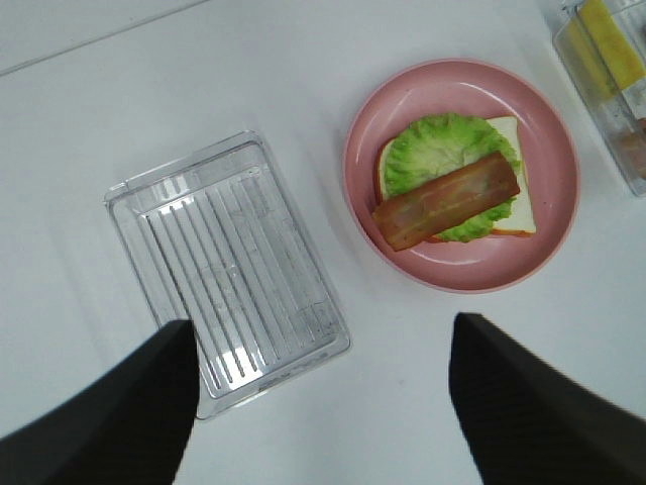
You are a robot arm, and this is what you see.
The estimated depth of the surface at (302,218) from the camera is 451 mm.
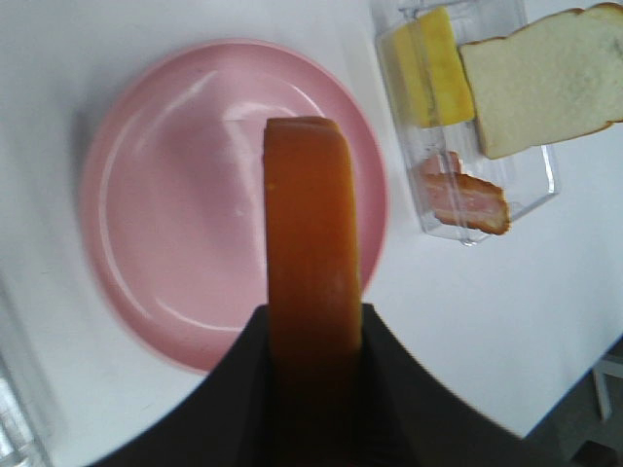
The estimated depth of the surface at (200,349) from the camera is 301 mm.
